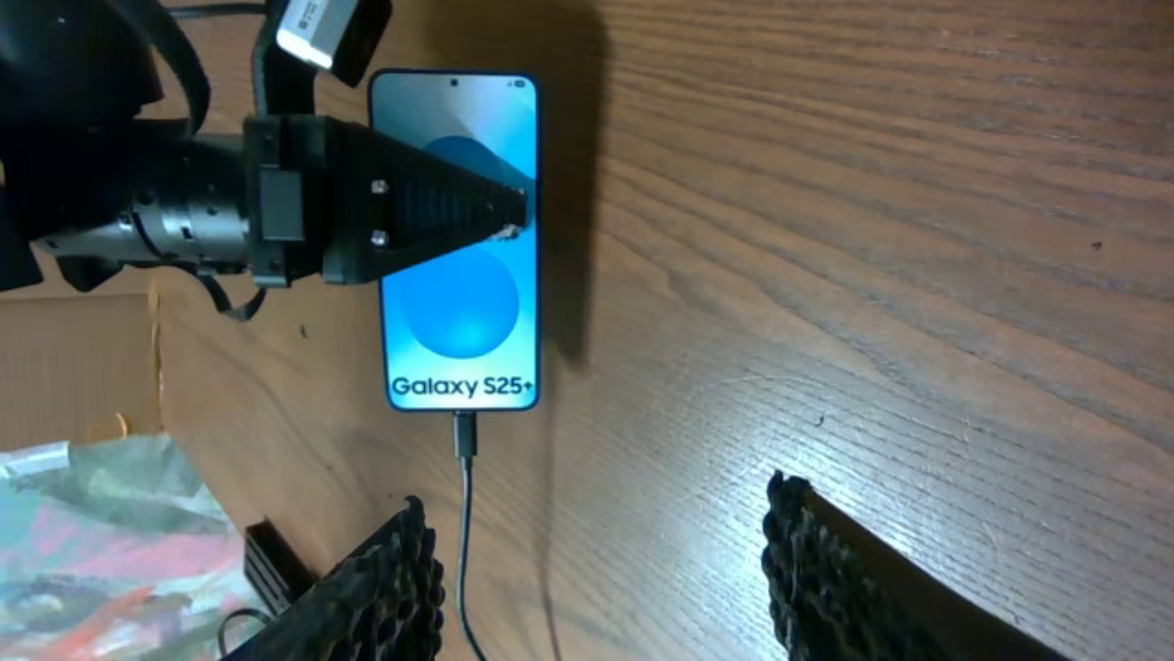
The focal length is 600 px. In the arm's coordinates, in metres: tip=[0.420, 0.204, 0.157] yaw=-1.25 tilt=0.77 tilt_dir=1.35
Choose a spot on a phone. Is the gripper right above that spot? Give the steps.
Phone: at (459, 302)
Spot straight below the gripper: (867, 405)
Offset right in the image ~ -0.164 m
Offset up in the image ~ 0.036 m
Image right, in the arm's axes = (cos(yaw), sin(yaw)) = (cos(-1.25), sin(-1.25)) = (0.315, -0.949)
Image up, in the arm's axes = (-sin(yaw), cos(yaw)) = (0.949, 0.315)
Move = offset right * image right + offset up * image up = -0.164 * (0.315, -0.949) + 0.036 * (0.949, 0.315) = (-0.017, 0.167) m
Goal = tip + move = (0.420, 0.204) + (-0.017, 0.167) = (0.403, 0.371) m
Distance to move = sqrt((-0.017)**2 + 0.167**2) = 0.168 m
Lined up (within 0.02 m)? 0.168 >= 0.02, so no
